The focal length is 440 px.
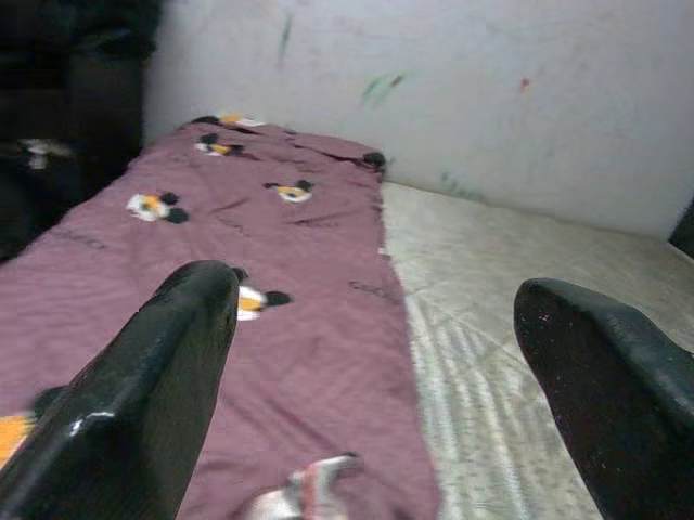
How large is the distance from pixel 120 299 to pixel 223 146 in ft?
2.206

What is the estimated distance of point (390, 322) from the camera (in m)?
0.716

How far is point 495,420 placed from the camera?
0.601m

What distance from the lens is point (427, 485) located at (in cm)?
45.5

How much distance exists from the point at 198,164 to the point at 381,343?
0.686 metres

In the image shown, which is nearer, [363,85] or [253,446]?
[253,446]

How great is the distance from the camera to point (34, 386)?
0.467 m

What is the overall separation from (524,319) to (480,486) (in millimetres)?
489

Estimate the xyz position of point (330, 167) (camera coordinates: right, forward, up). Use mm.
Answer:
(-53, 1231, 262)

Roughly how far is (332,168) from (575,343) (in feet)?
3.890

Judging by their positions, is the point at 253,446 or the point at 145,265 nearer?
the point at 253,446

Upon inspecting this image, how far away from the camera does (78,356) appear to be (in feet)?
1.688

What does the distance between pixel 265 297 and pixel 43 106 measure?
71.2 cm

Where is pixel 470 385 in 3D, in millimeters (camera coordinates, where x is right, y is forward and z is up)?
(179, 655, -184)

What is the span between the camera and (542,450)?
57.6 cm

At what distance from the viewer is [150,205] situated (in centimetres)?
86.6

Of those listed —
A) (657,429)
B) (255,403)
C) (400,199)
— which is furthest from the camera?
(400,199)

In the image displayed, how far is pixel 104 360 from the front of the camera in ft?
0.203

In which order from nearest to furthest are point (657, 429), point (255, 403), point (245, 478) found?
point (657, 429)
point (245, 478)
point (255, 403)

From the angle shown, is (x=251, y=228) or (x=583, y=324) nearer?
(x=583, y=324)

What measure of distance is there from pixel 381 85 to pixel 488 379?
0.947 meters

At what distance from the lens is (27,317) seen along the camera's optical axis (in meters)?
0.549

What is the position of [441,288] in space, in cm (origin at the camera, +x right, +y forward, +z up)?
(18.6, 88.8, -5.5)
